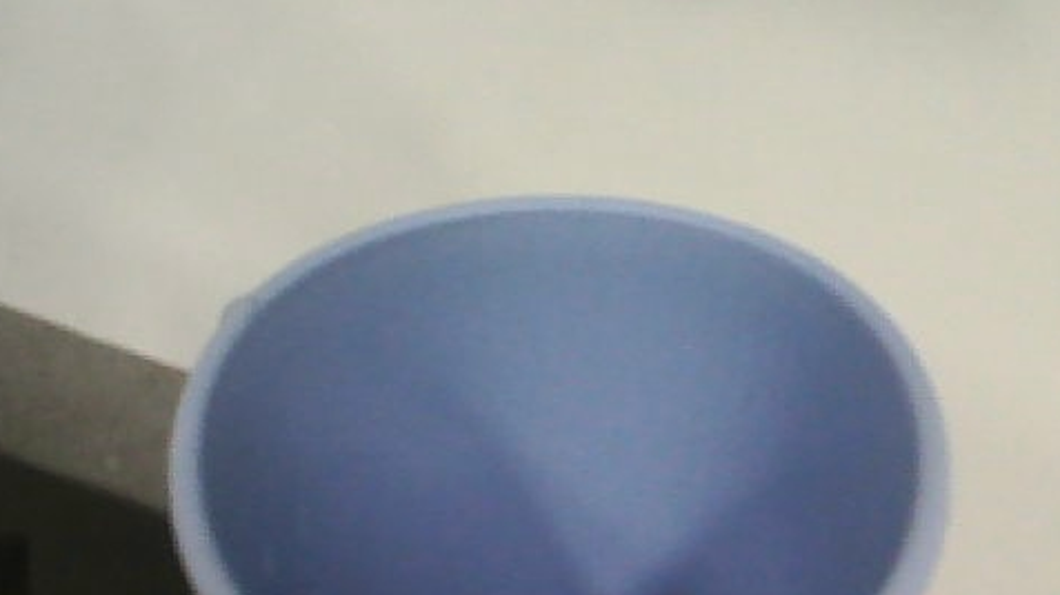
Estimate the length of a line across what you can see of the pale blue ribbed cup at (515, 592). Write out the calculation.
Actual span ≈ 6.3 cm
Edge pixels: (196, 592), (921, 592)
Apparent span = 921 - 196 = 725 px
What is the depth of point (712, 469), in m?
0.15
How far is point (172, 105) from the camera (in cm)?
46.1
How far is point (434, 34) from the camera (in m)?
0.42
